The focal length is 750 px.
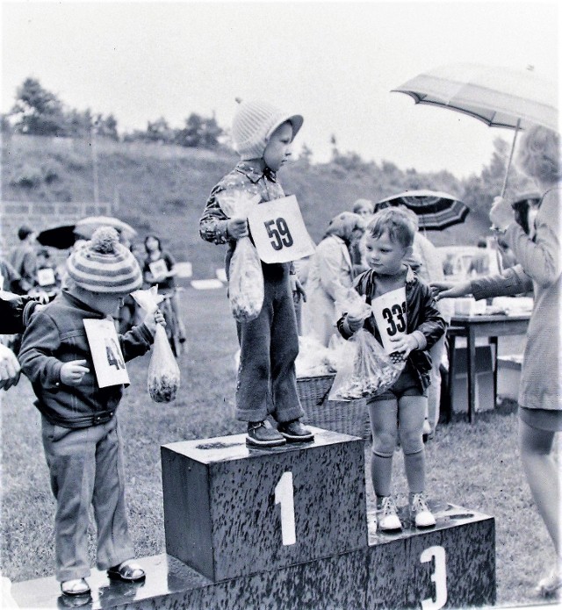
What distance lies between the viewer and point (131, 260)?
2.49 m

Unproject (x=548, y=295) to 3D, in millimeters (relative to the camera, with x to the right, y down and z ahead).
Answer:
(982, -35, 2762)

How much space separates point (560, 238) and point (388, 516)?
123 centimetres

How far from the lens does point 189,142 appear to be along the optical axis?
1550 inches

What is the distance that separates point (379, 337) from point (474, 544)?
0.89 metres

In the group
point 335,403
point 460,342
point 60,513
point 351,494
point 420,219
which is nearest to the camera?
point 60,513

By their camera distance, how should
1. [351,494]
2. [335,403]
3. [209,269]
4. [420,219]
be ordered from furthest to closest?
[209,269] > [420,219] > [335,403] > [351,494]

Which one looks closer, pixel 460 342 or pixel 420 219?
pixel 420 219

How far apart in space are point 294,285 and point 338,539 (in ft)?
3.17

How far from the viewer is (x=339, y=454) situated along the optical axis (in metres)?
2.75

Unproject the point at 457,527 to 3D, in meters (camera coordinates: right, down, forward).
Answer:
(0.68, 0.87, 2.92)

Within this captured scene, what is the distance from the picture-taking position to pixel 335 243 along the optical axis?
571 centimetres

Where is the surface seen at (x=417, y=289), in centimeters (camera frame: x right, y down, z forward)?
(54, -6, 300)

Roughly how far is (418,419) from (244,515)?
840 mm

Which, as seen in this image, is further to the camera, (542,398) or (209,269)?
(209,269)

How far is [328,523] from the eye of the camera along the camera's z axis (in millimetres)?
2715

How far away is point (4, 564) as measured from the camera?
3.42 m

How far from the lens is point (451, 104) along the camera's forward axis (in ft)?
10.1

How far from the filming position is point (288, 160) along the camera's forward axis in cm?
287

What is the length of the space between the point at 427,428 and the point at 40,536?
2.28 metres

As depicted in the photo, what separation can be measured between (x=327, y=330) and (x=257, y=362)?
3.48 m

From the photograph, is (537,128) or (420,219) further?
(420,219)

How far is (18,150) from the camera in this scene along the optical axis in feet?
121
